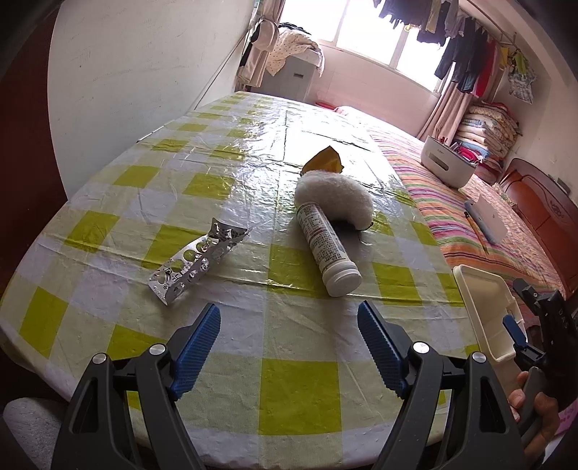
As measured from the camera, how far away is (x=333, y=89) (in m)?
2.09

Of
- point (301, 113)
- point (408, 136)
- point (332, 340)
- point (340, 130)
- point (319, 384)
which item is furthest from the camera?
point (408, 136)

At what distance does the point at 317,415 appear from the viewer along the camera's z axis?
4.54 inches

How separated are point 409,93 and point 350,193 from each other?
287.6 cm

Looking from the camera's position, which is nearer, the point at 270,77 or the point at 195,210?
the point at 195,210

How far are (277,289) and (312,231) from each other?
0.07 meters

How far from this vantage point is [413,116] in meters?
2.15

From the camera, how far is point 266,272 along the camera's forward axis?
190 millimetres

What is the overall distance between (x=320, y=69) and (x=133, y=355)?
2329 mm

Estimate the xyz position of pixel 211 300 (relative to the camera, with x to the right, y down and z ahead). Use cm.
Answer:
(-5.9, 4.2, 15.9)

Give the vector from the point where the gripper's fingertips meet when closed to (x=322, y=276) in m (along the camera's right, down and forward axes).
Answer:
(0.029, -0.008, 0.056)

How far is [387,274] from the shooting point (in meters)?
0.23

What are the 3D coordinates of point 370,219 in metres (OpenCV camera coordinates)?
(0.092, -0.030, 0.240)

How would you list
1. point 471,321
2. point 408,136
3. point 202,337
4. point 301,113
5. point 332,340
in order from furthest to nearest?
point 408,136 > point 301,113 > point 471,321 > point 332,340 > point 202,337

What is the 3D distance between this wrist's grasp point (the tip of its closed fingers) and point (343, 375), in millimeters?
73

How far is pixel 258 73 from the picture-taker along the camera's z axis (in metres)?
1.30

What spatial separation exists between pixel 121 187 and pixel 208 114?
0.38 metres

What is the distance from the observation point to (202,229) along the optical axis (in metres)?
0.21

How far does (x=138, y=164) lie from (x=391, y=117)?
2.91 m

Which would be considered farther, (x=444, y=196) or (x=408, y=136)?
(x=408, y=136)

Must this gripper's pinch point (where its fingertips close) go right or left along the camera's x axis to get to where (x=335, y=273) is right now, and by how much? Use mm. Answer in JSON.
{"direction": "right", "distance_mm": 37}

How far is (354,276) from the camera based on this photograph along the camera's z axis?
6.77 inches

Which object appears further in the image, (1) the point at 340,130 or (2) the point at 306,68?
(2) the point at 306,68

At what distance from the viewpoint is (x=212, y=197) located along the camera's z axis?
0.804 ft

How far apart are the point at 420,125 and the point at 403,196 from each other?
2774mm

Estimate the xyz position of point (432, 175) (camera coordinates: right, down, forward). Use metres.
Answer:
(0.487, -0.238, 0.611)

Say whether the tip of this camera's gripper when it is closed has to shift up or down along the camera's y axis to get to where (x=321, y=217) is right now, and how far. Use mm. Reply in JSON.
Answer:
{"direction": "up", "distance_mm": 62}
